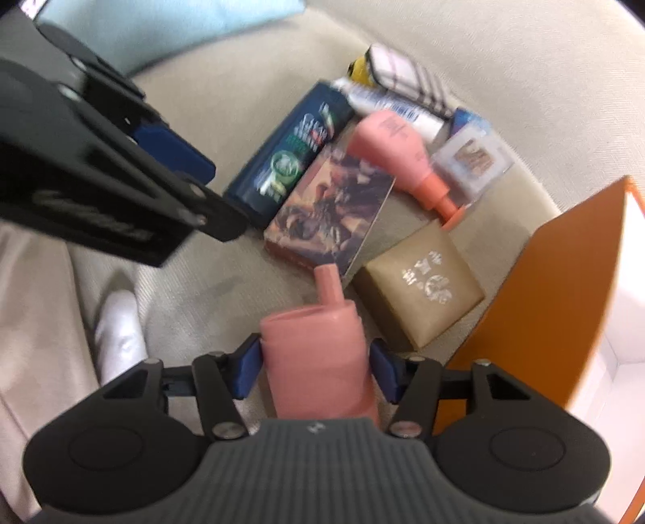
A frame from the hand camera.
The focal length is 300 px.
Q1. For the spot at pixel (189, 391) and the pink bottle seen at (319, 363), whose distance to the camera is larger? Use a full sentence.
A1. Of the spot at pixel (189, 391) and the pink bottle seen at (319, 363), the more remote from the camera is the pink bottle seen at (319, 363).

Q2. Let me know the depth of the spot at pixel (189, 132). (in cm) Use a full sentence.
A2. Looking through the camera, the spot at pixel (189, 132) is about 24.8 cm away.

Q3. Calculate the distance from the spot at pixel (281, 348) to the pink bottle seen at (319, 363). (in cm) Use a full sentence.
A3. The spot at pixel (281, 348) and the pink bottle seen at (319, 363) sit about 1.7 cm from each other.

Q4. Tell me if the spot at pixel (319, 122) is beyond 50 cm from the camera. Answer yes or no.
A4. no

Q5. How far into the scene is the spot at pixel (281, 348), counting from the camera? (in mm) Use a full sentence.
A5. In this image, the depth of the spot at pixel (281, 348) is roughly 123 mm.

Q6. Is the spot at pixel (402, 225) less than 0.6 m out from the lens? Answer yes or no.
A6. yes

